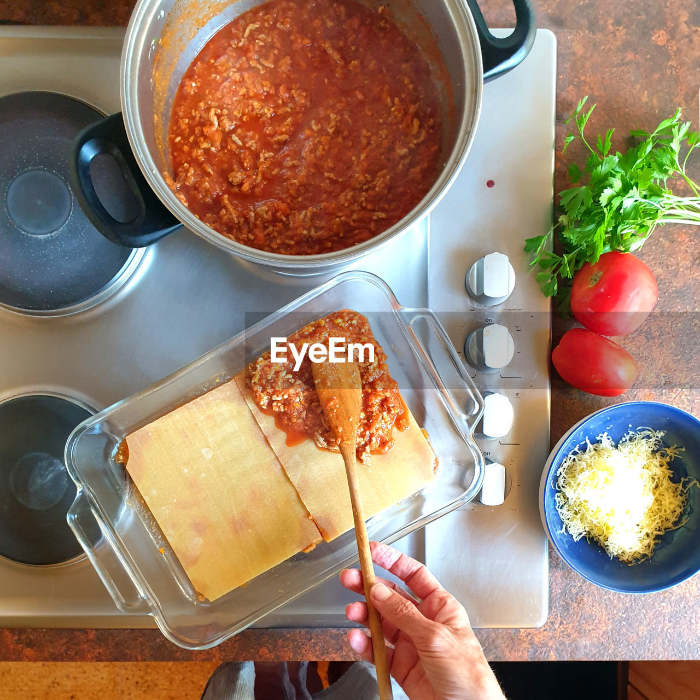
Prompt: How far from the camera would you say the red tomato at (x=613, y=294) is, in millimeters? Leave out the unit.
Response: 688

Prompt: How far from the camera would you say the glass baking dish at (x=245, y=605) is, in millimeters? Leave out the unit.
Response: 677

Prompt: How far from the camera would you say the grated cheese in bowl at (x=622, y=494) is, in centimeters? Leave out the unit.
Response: 68.7

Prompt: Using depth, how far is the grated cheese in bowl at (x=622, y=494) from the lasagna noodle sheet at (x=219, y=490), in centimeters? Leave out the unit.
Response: 32.7

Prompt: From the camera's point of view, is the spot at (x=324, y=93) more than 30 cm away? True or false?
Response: true

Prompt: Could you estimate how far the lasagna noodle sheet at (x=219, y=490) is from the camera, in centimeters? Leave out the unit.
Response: 66.7

